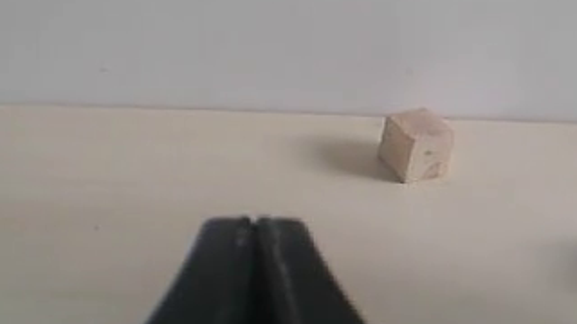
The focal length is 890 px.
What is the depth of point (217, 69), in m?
0.731
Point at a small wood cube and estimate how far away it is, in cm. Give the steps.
Location: (419, 137)
Edges: (381, 144), (451, 144)
Apparent size = 451 - 381 = 70 px
Actual size ≈ 5.4 cm
Distance = focal length · actual size / apparent size = 890 · 5.4 / 70 = 68.7 cm
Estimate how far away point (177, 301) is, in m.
0.092
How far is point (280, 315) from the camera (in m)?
0.090
